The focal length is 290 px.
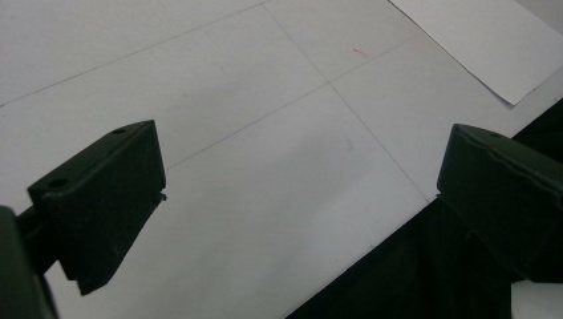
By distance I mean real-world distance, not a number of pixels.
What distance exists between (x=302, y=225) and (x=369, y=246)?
0.04 metres

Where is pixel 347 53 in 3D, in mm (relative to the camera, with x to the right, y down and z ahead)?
(51, -83, 225)

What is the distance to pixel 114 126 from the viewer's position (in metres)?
0.18

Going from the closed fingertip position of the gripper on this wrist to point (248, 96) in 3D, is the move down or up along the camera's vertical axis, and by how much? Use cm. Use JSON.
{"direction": "up", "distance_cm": 3.9}

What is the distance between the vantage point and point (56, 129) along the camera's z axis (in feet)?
0.58

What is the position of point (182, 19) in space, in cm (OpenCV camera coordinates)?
(-7.7, -10.8, 22.1)

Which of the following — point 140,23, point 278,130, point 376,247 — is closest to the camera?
point 376,247

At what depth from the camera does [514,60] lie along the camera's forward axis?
24.0 cm

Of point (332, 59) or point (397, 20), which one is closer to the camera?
point (332, 59)

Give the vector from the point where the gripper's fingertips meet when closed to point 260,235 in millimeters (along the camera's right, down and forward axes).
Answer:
(-17, 48, 57)

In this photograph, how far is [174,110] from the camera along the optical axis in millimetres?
190

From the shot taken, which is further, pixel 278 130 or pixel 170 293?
pixel 278 130

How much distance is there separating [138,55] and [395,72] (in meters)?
0.19

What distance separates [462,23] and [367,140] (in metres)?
0.16

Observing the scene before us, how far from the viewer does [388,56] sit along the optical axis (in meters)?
0.23

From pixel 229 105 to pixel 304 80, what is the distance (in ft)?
0.19

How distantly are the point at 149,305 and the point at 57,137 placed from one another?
0.378 ft

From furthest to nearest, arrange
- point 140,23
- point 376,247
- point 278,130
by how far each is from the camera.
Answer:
1. point 140,23
2. point 278,130
3. point 376,247

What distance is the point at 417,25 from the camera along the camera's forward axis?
0.24 m

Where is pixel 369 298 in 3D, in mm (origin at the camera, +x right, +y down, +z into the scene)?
(49, 77, 159)

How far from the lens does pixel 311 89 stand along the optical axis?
0.21 metres

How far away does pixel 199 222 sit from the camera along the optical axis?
0.16 m

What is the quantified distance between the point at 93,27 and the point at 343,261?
0.24m

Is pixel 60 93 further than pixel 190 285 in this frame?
Yes

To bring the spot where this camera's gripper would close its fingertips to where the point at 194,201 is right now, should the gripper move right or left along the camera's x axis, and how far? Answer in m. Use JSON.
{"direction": "left", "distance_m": 0.056}

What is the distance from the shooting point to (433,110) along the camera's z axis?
213 millimetres

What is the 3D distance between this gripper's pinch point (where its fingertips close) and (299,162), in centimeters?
7.8
